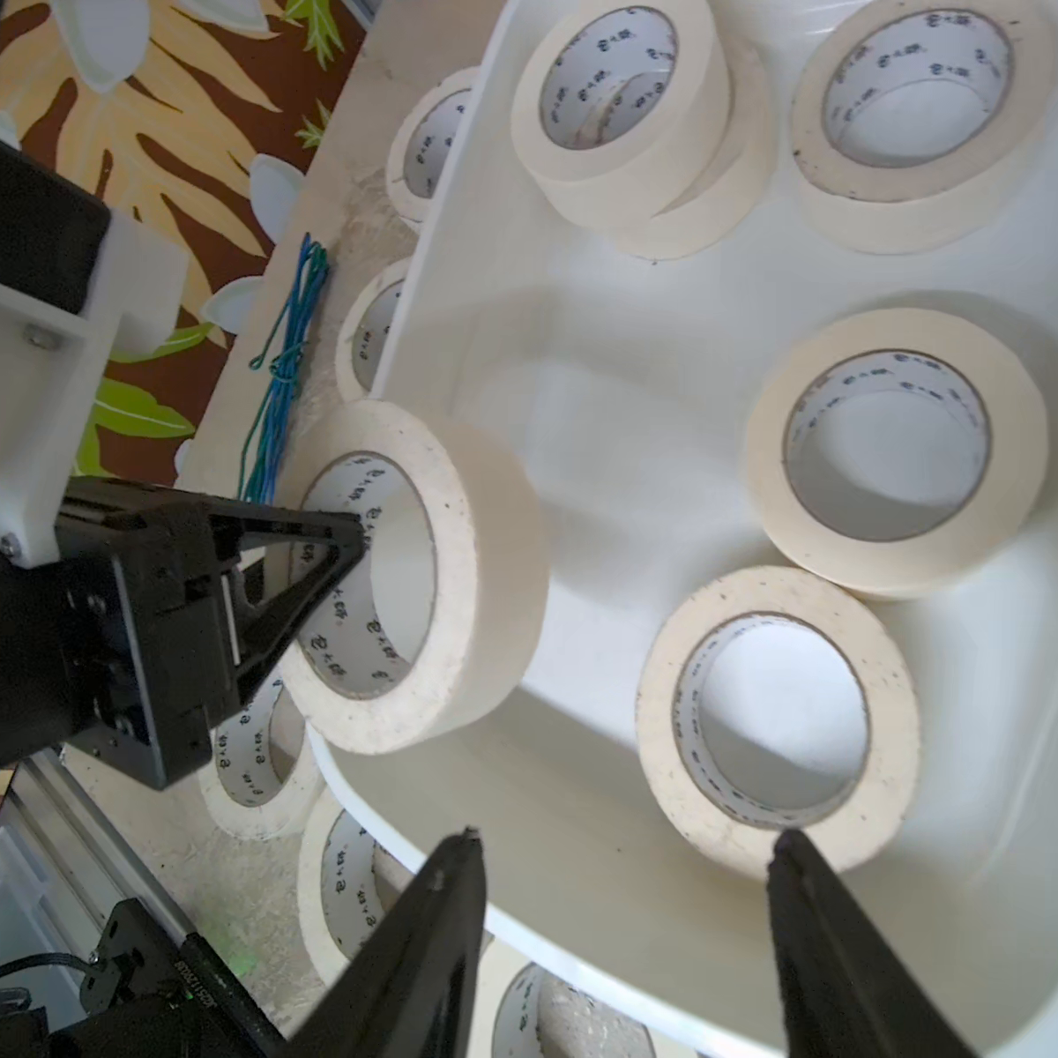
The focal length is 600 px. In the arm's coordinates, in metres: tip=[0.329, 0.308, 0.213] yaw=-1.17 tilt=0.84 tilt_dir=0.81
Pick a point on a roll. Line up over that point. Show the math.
Roll: pixel (977, 431)
Where the gripper would land: (796, 771)
Offset right in the image ≈ 0.088 m
Offset up in the image ≈ 0.131 m
Image right, in the arm's axes = (cos(yaw), sin(yaw)) = (cos(-1.17), sin(-1.17)) = (0.390, -0.921)
Image up, in the arm's axes = (-sin(yaw), cos(yaw)) = (0.921, 0.390)
Move = offset right · image right + offset up · image up = 0.088 · (0.390, -0.921) + 0.131 · (0.921, 0.390) = (0.155, -0.030) m
Target = tip + move = (0.329, 0.308) + (0.155, -0.030) = (0.484, 0.278) m
Distance to move = √(0.155² + (-0.030)²) = 0.158 m
Lined up to begin with (within 0.02 m)? 0.158 ≥ 0.02, so no
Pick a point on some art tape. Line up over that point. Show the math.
Art tape: pixel (618, 108)
Where the gripper would land: (796, 771)
Offset right in the image ≈ -0.071 m
Offset up in the image ≈ 0.348 m
Image right, in the arm's axes = (cos(yaw), sin(yaw)) = (cos(-1.17), sin(-1.17)) = (0.390, -0.921)
Image up, in the arm's axes = (-sin(yaw), cos(yaw)) = (0.921, 0.390)
Move = offset right · image right + offset up · image up = -0.071 · (0.390, -0.921) + 0.348 · (0.921, 0.390) = (0.293, 0.201) m
Target = tip + move = (0.329, 0.308) + (0.293, 0.201) = (0.622, 0.509) m
Distance to move = √(0.293² + 0.201²) = 0.355 m
Lined up to begin with (within 0.02 m)? 0.355 ≥ 0.02, so no
